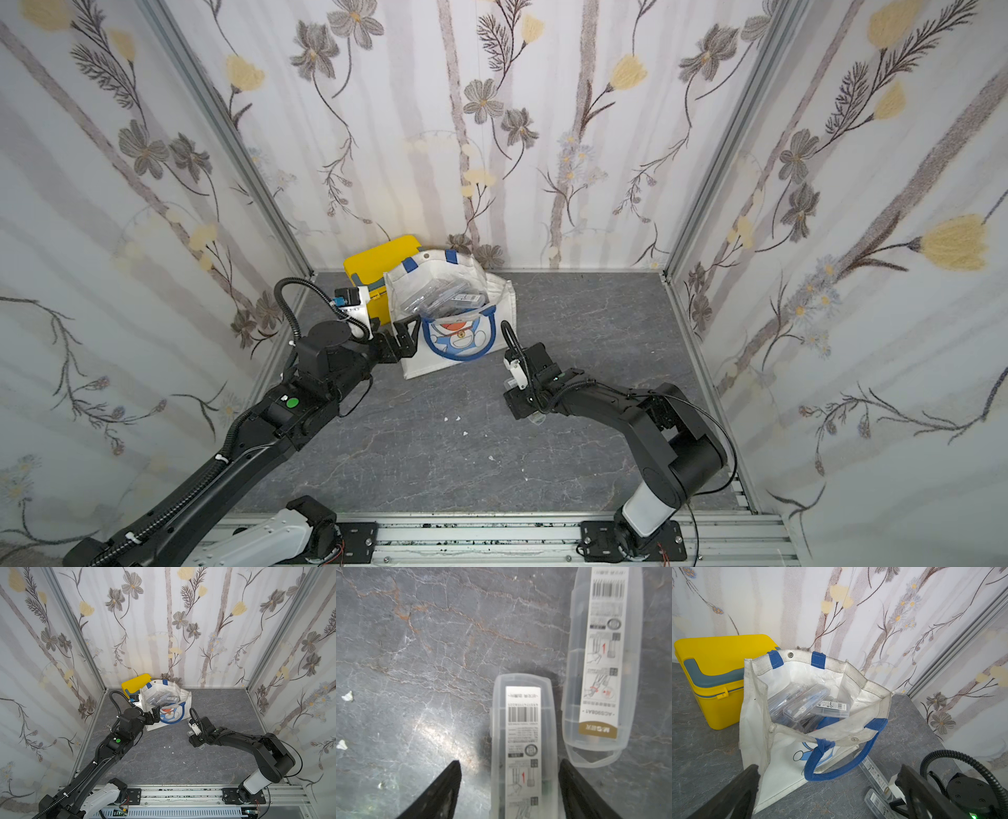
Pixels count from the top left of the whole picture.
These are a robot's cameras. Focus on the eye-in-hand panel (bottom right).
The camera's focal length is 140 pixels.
The estimated depth of the yellow plastic box near x=718, y=658 from the camera is 29.4 centimeters.
Pointing the fingers straight at the yellow plastic box near x=718, y=658 calls for a shift of 23.3 centimeters left and 1.2 centimeters up.
